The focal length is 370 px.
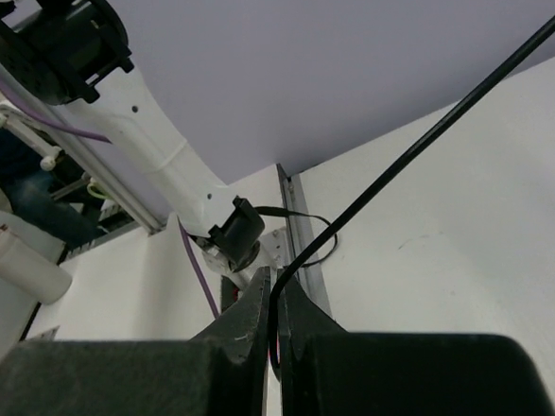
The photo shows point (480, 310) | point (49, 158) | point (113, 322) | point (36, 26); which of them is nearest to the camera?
point (36, 26)

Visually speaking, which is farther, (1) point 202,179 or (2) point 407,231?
(2) point 407,231

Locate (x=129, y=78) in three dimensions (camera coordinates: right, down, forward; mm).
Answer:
(-136, -119, 339)

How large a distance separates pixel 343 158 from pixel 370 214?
0.16 meters

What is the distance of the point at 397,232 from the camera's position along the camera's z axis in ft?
1.72

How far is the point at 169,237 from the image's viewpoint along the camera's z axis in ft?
2.53

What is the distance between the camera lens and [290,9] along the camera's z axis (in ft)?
1.94

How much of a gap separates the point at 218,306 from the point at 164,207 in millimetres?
316

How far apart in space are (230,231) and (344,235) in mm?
201

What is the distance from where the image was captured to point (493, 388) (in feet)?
0.10

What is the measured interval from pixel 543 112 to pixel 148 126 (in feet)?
1.82

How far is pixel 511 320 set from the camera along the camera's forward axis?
378 millimetres

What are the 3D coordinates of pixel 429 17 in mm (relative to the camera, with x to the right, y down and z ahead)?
(251, -314, 613)

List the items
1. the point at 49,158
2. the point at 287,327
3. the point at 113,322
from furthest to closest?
1. the point at 49,158
2. the point at 113,322
3. the point at 287,327

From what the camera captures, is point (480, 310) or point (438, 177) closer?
point (480, 310)

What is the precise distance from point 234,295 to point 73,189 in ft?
3.49

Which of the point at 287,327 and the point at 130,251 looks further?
the point at 130,251

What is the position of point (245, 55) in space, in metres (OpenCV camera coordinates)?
(-0.054, -0.258, 0.629)

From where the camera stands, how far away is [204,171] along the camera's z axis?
410 mm

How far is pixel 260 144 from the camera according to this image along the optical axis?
0.74 metres

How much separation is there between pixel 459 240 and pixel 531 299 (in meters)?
0.11

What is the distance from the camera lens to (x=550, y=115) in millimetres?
539

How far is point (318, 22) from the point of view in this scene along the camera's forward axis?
605mm
